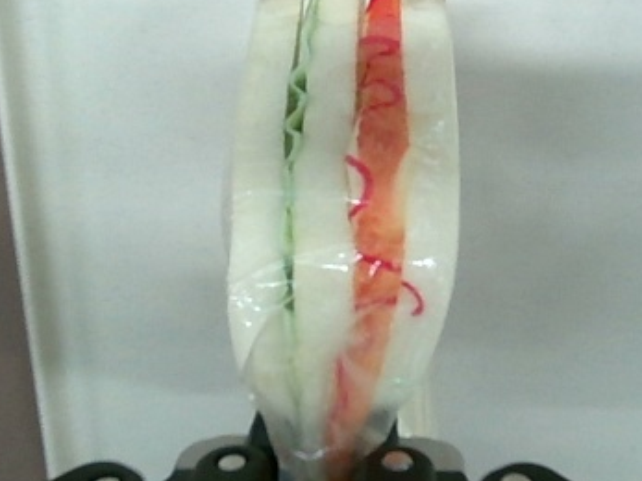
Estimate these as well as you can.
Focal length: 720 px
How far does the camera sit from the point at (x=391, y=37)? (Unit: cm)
I'd estimate 15.8 cm.
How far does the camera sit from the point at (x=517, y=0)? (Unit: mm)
It's about 233 mm away.
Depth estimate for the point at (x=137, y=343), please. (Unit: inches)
Roughly 11.7 in from the viewpoint.
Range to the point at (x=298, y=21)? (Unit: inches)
6.5 in, roughly.
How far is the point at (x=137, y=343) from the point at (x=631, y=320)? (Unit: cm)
~19.5 cm
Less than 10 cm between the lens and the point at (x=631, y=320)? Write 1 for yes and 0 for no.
0
